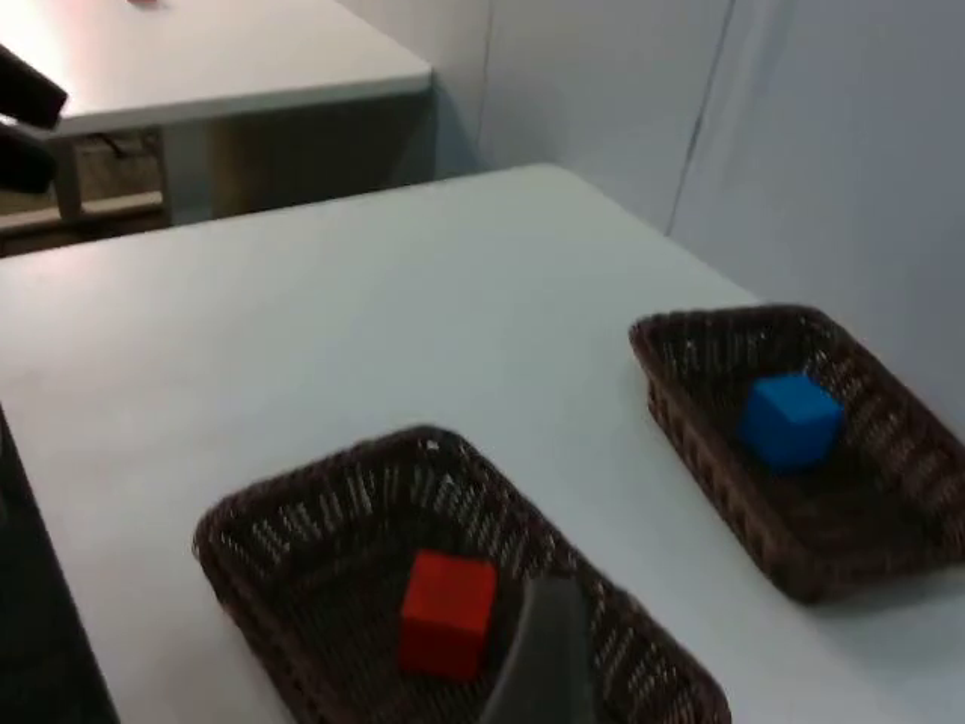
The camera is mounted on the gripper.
<question>Splitting the image with a vertical line between the red cube at [450, 595] and the blue cube at [792, 418], is the blue cube at [792, 418] in the left or right part?</question>
<answer>right</answer>
<question>Trimming the picture strip by strip from its top, does the blue cube at [792, 418] survive longer than the red cube at [450, 595]?</question>
<answer>no</answer>
<question>Suppose an object were set at the exact midpoint of the red cube at [450, 595] and the blue cube at [792, 418]. Would it show up left of the red cube at [450, 595] in the image?</question>
<answer>no</answer>
